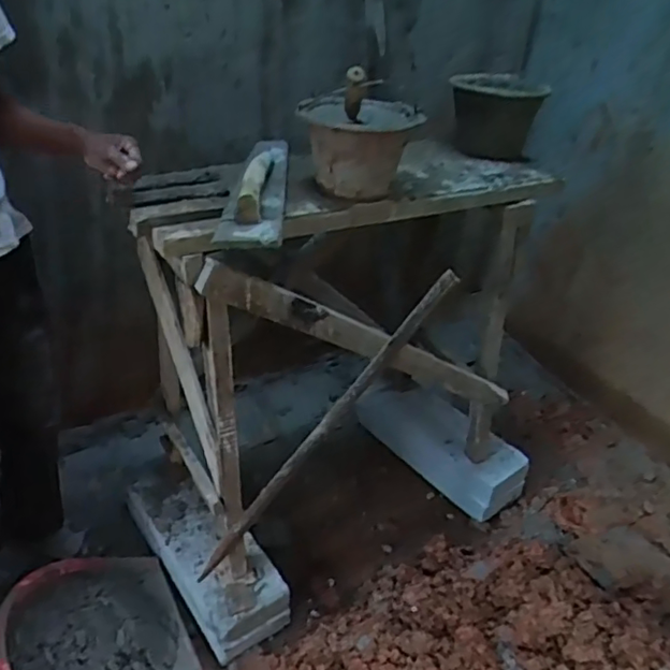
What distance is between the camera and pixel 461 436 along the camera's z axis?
2.00 meters

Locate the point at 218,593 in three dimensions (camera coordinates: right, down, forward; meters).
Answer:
(-0.270, 0.599, 1.489)

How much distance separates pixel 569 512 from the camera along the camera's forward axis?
6.089ft

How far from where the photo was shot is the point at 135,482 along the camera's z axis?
1763 mm

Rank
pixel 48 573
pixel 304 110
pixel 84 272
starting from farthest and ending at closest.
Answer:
pixel 84 272
pixel 48 573
pixel 304 110

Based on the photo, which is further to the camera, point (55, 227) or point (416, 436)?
point (416, 436)

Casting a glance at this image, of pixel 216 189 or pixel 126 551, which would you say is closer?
pixel 216 189

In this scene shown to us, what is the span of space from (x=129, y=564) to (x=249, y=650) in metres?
0.39

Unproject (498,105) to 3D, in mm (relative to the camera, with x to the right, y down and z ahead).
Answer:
(378, -529, 1481)

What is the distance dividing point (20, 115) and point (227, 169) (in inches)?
16.16

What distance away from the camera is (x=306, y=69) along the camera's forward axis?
5.858ft

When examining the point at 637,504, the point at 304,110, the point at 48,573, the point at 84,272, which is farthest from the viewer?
the point at 637,504

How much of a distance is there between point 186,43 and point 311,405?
1.17m

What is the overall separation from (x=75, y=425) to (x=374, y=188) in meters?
1.16

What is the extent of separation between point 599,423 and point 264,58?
156.8 centimetres

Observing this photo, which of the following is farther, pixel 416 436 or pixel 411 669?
pixel 416 436

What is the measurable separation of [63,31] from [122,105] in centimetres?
20.5

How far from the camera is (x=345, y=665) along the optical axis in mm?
1342

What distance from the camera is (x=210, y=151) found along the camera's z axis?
67.73 inches

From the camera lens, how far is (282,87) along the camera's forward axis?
1.78 m

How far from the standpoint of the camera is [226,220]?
1.16m

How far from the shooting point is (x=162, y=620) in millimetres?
1499

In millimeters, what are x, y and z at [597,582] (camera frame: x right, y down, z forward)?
(677, 638, 1655)
